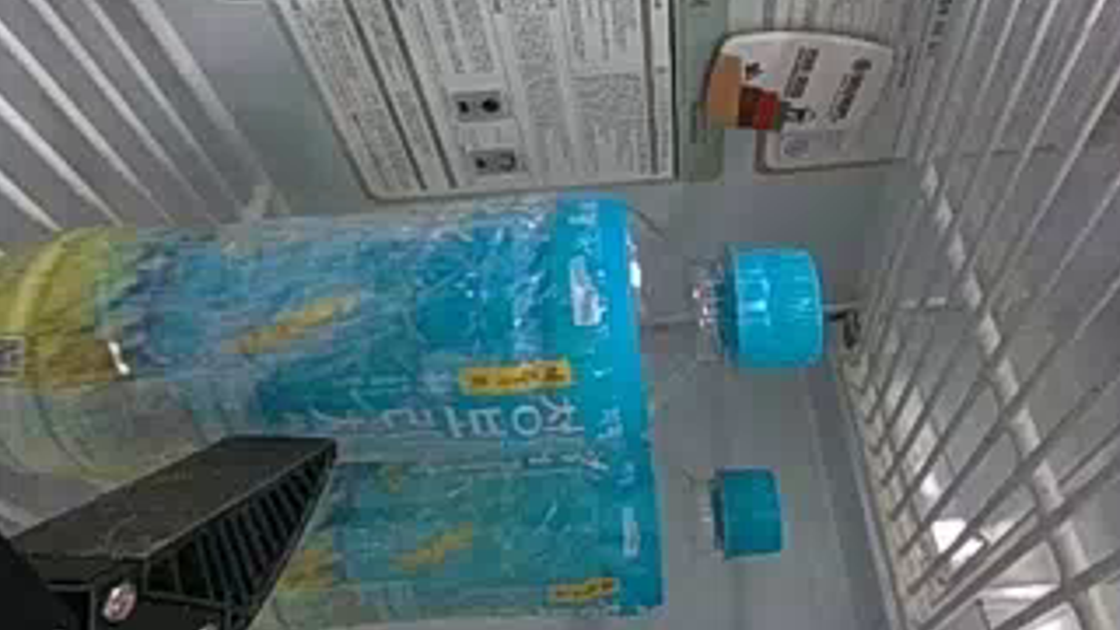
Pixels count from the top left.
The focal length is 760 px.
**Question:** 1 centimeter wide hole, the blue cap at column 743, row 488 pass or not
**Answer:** No

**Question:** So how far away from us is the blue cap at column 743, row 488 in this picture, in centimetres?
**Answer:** 27.8 centimeters

